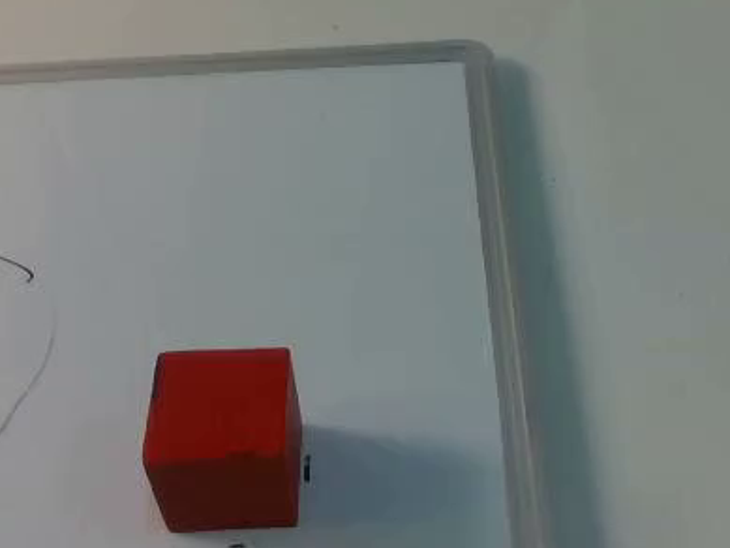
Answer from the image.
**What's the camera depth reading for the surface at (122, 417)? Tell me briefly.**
Around 47.3 centimeters.

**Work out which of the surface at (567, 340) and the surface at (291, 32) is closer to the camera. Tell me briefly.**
The surface at (567, 340), I think.

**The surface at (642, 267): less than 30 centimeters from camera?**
no

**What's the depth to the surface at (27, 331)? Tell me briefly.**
Somewhere near 51.1 centimeters.

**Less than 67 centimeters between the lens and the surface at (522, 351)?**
yes

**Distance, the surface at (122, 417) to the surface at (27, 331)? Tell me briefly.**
Close to 7.0 centimeters.

